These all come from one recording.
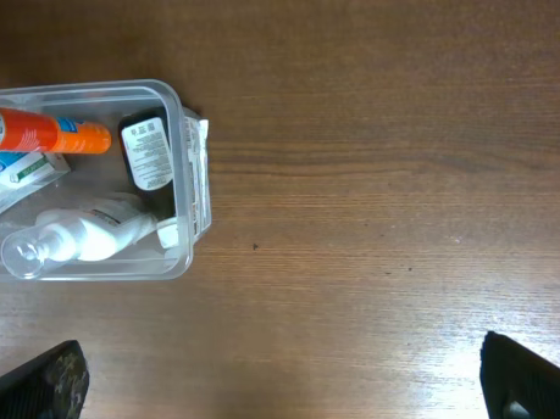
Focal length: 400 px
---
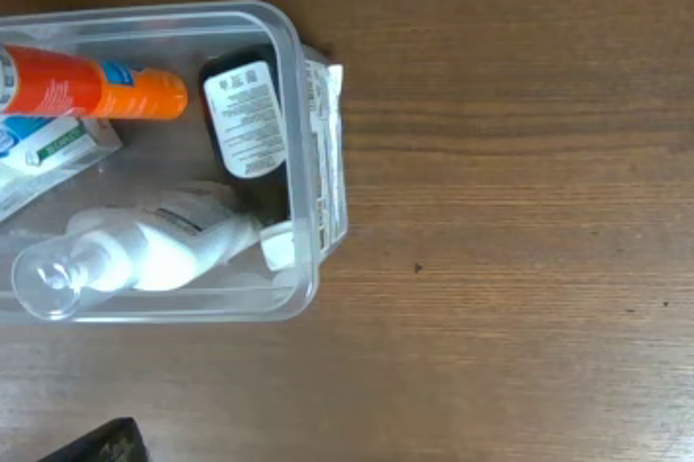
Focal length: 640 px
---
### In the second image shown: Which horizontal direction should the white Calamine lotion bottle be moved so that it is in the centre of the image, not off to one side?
Right

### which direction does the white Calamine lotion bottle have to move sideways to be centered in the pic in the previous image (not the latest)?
Right

